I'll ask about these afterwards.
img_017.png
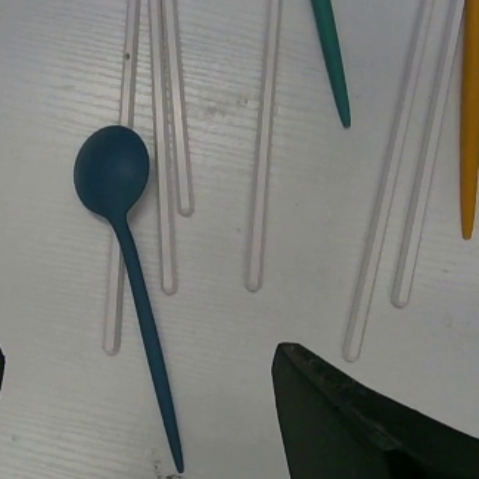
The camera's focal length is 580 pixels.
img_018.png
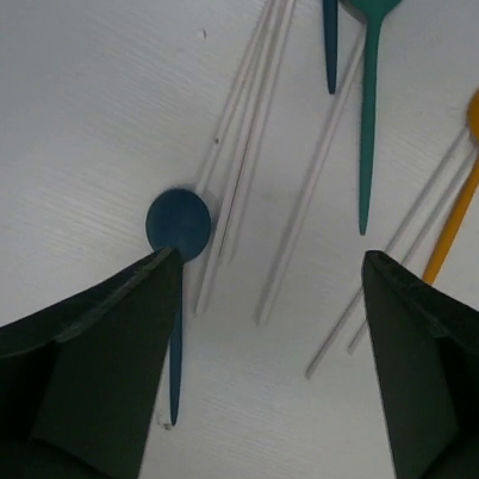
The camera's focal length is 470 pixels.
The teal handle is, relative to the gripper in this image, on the right.
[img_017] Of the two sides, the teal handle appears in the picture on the left.
